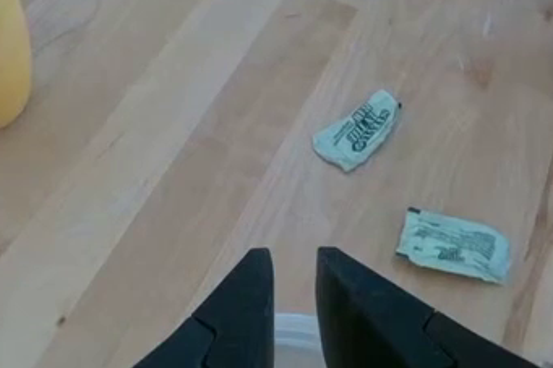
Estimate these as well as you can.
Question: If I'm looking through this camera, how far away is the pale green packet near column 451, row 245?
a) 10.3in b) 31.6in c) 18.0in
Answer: a

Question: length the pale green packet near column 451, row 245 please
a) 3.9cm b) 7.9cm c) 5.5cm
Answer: c

